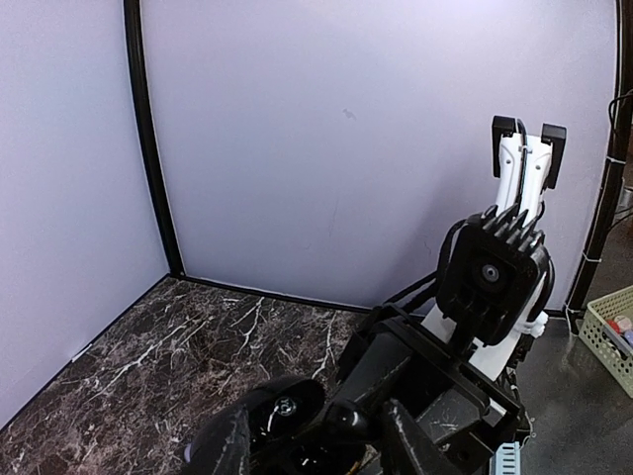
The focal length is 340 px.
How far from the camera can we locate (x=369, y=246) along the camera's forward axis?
706mm

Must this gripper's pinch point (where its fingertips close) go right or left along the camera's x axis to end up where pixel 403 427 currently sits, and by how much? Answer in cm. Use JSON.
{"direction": "right", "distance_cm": 2.2}

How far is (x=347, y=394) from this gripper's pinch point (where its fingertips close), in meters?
0.04

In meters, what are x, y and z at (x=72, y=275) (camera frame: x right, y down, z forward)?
(-0.503, 0.079, 0.603)

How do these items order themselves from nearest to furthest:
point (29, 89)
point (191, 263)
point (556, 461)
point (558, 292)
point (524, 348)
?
point (524, 348), point (556, 461), point (29, 89), point (558, 292), point (191, 263)

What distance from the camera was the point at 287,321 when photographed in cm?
68.3

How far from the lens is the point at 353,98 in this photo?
578 mm

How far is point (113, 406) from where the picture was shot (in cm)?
48.0

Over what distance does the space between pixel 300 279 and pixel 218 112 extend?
431mm

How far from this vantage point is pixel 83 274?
63.2 cm

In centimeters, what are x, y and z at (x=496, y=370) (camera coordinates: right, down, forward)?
(9.4, 6.6, 14.4)

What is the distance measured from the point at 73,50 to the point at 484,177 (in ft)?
2.81

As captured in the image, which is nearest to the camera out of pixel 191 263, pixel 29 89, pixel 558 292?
pixel 29 89

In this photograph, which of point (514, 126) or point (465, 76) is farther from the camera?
point (465, 76)

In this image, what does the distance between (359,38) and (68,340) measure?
841 mm

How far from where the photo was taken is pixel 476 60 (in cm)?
47.1

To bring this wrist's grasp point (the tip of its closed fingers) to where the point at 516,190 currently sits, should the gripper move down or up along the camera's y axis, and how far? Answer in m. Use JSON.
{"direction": "up", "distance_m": 0.105}

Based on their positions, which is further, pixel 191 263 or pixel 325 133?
pixel 191 263

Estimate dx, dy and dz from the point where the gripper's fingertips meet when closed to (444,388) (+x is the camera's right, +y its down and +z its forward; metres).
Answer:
(0.060, 0.014, 0.044)

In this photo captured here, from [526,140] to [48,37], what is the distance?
2.679ft

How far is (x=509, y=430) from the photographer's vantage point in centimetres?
12.6

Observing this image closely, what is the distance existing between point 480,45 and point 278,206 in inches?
20.48

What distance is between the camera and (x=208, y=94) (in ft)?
2.21

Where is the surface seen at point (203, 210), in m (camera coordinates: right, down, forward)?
(-0.263, -0.071, 0.823)

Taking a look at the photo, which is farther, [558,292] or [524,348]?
[558,292]

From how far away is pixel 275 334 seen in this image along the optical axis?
64.9 cm

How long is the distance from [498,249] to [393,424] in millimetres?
69
